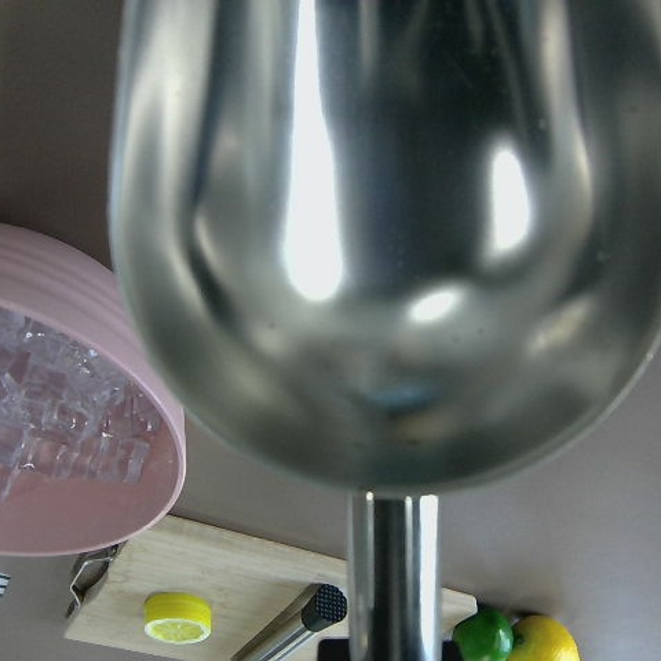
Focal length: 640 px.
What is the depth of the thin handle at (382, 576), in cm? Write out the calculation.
Physical span ≈ 1.5 cm
Edge pixels: (350, 576), (438, 576)
Apparent span = 438 - 350 = 88 px
Depth = focal length × physical span / apparent span = 640 × 1.5 / 88 = 10.9 cm
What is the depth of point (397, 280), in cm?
11.7
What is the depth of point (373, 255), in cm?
11.8
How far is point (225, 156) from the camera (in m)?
0.118
